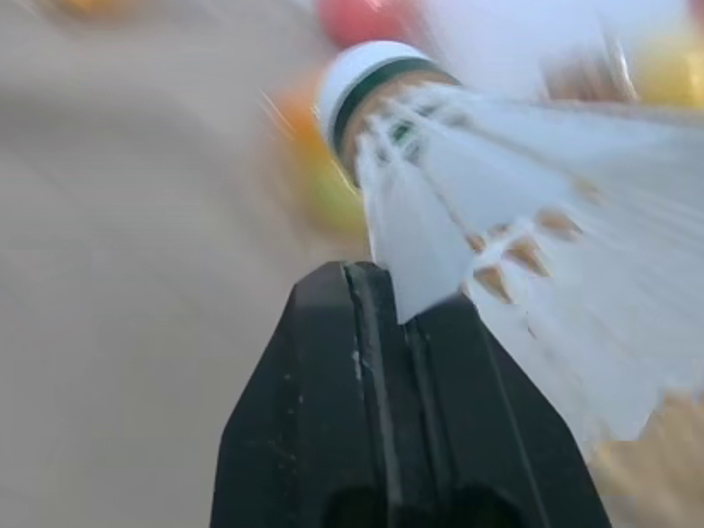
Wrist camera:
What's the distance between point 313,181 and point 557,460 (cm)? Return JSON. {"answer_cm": 25.8}
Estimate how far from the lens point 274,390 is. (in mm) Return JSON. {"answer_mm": 66}
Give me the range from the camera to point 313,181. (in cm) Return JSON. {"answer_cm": 31.2}
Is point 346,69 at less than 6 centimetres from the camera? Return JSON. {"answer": false}
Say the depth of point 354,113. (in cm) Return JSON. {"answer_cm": 11.0}
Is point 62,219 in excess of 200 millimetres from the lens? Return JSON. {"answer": true}
